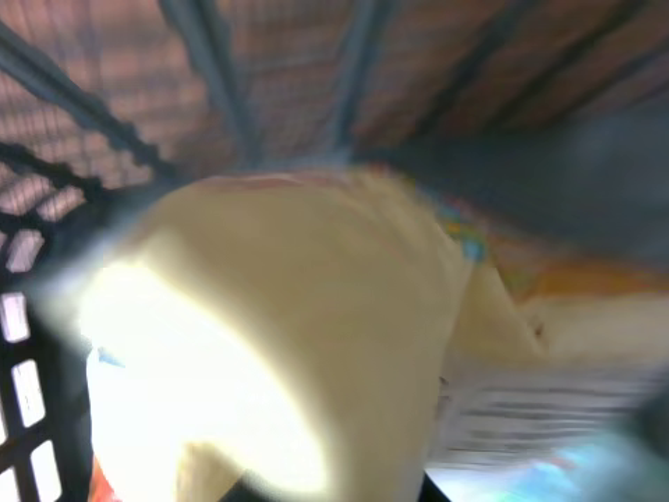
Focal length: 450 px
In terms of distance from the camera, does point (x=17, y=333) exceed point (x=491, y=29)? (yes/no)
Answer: yes
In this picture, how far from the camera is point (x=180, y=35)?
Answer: 9.1 centimetres
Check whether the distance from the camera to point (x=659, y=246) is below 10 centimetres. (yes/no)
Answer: no
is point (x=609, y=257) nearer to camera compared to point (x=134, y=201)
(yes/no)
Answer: no
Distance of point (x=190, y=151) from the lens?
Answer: 16.3 centimetres
